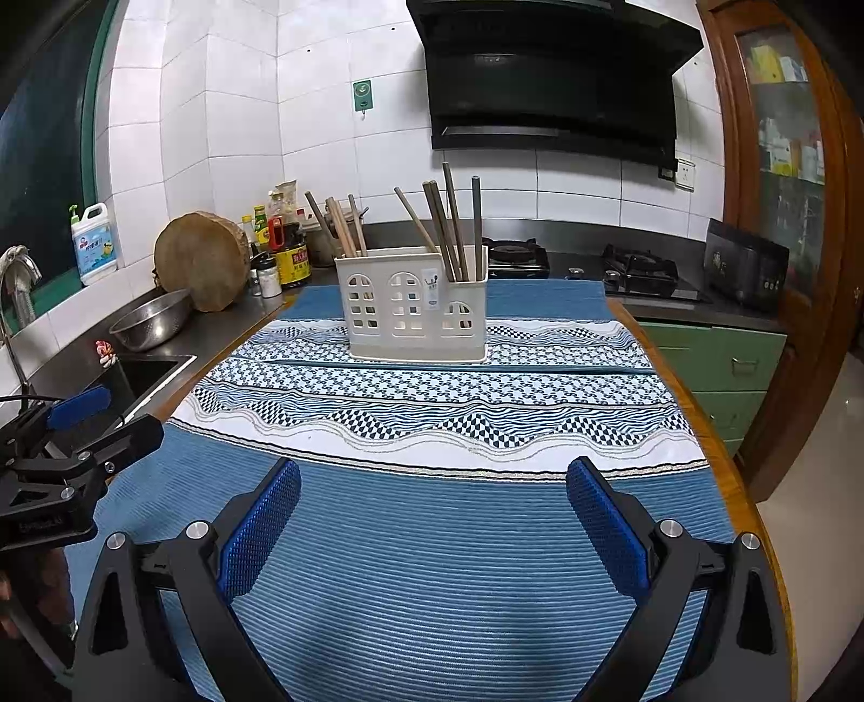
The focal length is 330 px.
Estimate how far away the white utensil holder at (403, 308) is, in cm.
43.5
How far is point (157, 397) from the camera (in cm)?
44.7
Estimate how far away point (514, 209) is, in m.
1.08
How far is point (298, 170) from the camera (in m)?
1.09
